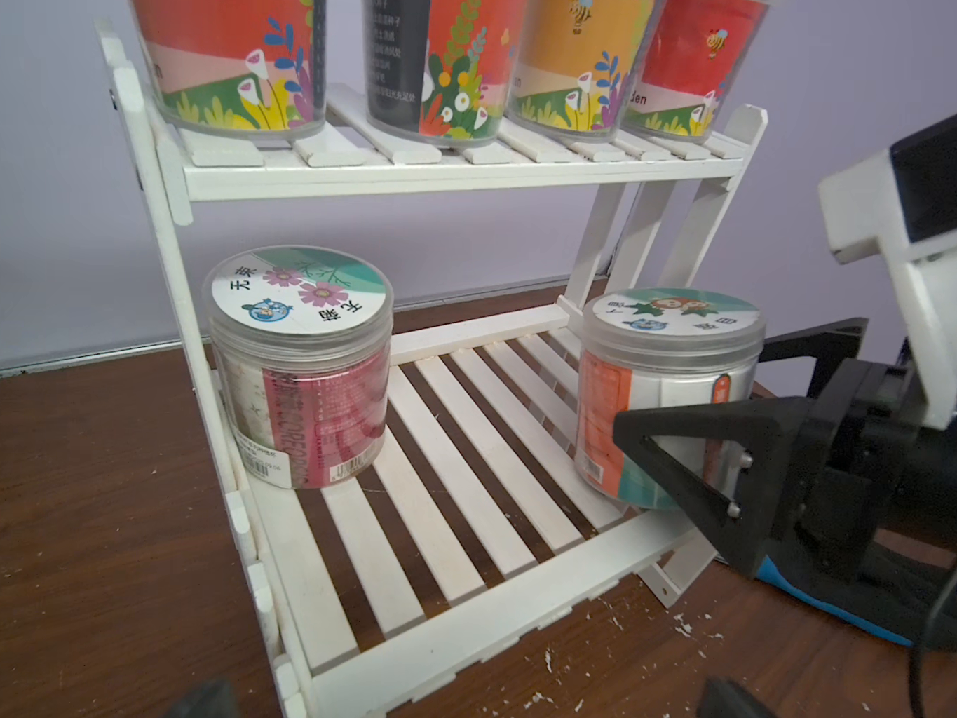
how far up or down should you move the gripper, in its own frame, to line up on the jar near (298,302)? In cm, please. Up 4.0 cm
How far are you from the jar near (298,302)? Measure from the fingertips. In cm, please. Around 16.1 cm
